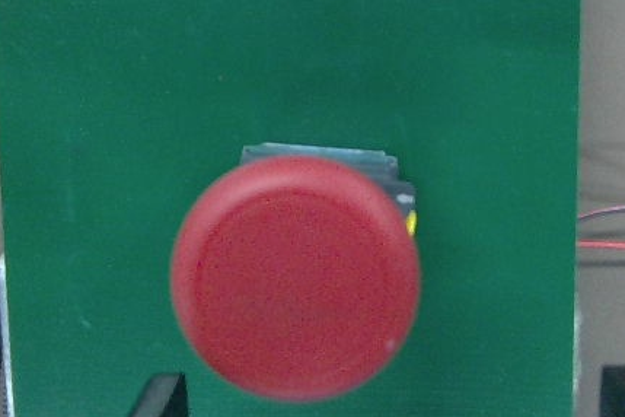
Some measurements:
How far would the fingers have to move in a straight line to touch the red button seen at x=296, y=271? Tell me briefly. Close to 1.8 inches.
